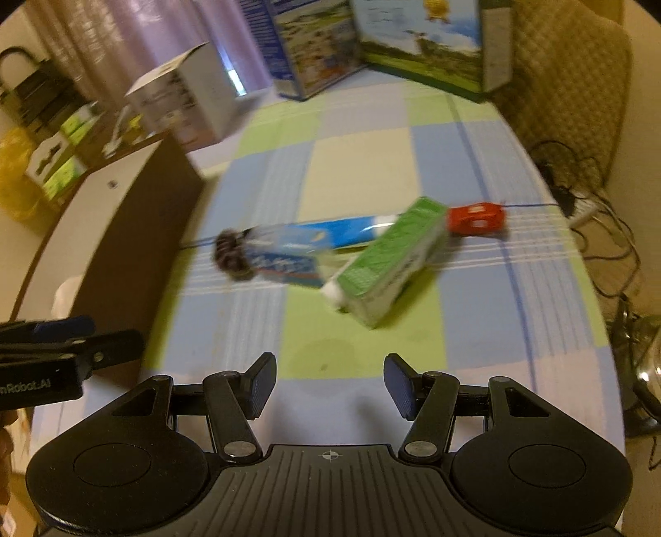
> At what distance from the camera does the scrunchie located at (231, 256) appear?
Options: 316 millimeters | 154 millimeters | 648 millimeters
316 millimeters
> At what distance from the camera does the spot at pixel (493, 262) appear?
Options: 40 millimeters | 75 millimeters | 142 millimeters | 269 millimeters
269 millimeters
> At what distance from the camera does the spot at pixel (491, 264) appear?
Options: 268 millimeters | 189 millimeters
268 millimeters
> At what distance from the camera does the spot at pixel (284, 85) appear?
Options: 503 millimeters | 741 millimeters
503 millimeters
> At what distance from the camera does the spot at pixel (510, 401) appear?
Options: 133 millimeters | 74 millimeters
74 millimeters
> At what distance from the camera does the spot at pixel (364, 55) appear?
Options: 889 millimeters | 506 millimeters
506 millimeters
